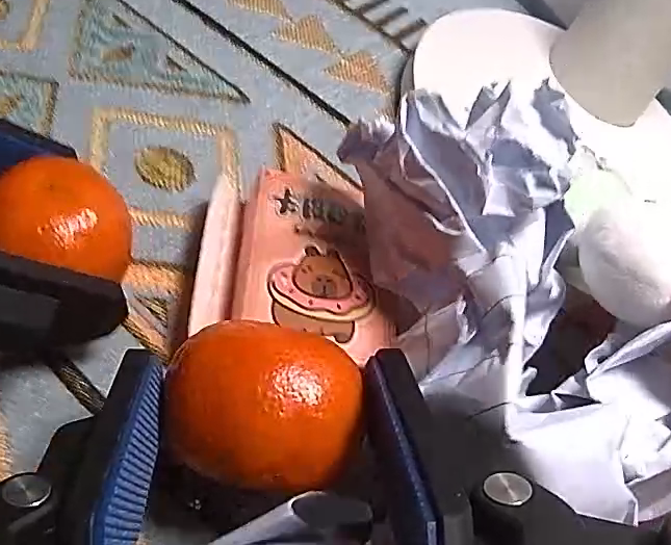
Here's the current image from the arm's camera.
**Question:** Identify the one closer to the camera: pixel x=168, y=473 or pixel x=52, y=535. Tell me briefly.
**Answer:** Looking at pixel x=168, y=473 and pixel x=52, y=535, the camera sits closer to pixel x=52, y=535.

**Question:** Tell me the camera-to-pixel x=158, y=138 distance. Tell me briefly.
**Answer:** The estimated depth of pixel x=158, y=138 from the camera is 19.4 centimetres.

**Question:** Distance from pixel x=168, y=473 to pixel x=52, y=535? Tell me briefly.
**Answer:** Measured point to point, pixel x=52, y=535 and pixel x=168, y=473 are 7.0 centimetres apart.

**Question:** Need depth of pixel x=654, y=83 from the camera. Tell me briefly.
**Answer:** From the lens, pixel x=654, y=83 is about 24.0 centimetres away.

